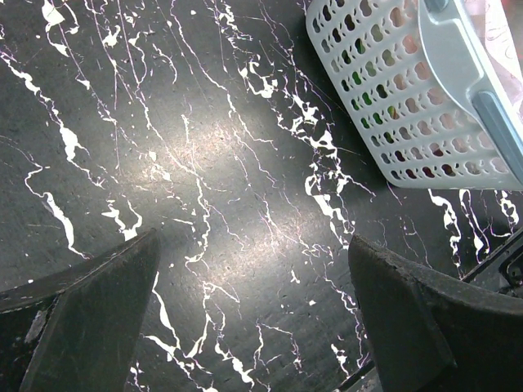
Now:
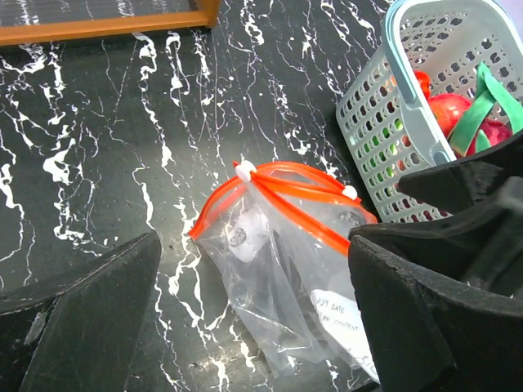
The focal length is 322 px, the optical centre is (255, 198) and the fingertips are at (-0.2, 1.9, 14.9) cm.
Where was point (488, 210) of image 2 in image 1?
out of view
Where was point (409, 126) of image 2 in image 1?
[431, 50]
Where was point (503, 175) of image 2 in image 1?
out of view
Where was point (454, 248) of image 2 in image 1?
out of view
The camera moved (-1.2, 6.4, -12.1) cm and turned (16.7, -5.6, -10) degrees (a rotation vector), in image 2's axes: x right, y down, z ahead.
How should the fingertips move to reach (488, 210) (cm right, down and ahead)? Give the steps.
Same point in image 1: out of view, so can't triangulate
Estimated depth ≈ 14.8 cm
Right of the camera ≈ 10.9 cm
Down from the camera ≈ 0.6 cm
Offset = (right, down, depth) - fingertips = (10.9, 0.6, 14.8) - (-0.2, 1.9, 14.9) = (11.1, -1.3, -0.1) cm
Between the fingers? no
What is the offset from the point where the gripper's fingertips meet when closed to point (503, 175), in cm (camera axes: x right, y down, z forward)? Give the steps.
Same point in image 1: out of view, so can't triangulate
Estimated depth ≈ 22.4 cm
Right of the camera ≈ 17.6 cm
Down from the camera ≈ -1.6 cm
Offset = (right, down, depth) - fingertips = (17.6, -1.6, 22.4) - (-0.2, 1.9, 14.9) = (17.8, -3.5, 7.5) cm
Between the fingers? no
